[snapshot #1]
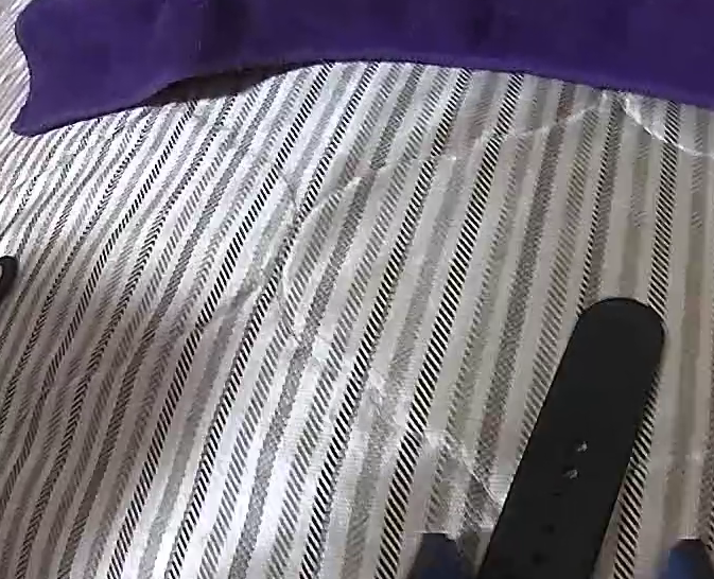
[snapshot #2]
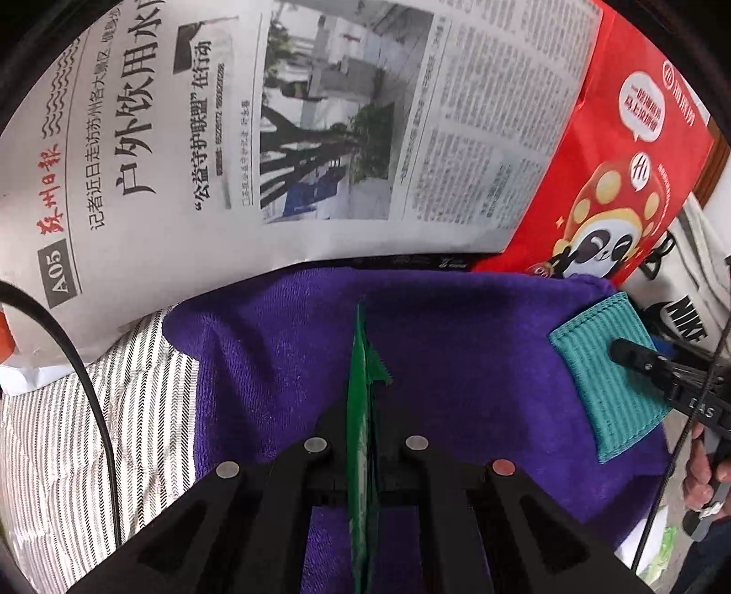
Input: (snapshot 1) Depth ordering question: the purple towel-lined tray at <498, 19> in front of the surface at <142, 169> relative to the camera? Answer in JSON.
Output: {"result": true}
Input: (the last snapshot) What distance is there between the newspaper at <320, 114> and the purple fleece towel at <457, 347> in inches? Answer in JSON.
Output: {"result_in": 5.8}
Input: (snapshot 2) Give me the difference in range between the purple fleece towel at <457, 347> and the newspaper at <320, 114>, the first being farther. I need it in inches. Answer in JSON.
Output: {"result_in": 3.2}
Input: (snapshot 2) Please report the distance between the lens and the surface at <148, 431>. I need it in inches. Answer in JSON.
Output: {"result_in": 4.5}
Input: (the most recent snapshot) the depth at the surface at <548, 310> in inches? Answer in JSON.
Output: {"result_in": 7.5}
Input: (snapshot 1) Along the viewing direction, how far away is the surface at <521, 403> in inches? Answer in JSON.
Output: {"result_in": 5.3}
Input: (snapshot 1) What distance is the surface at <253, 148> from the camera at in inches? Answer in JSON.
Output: {"result_in": 8.0}
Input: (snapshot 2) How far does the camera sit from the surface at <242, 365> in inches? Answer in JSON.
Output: {"result_in": 4.7}
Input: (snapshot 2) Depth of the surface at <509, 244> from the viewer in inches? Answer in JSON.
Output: {"result_in": 6.7}
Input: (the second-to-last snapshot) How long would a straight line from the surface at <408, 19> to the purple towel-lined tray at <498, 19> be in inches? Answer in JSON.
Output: {"result_in": 1.1}
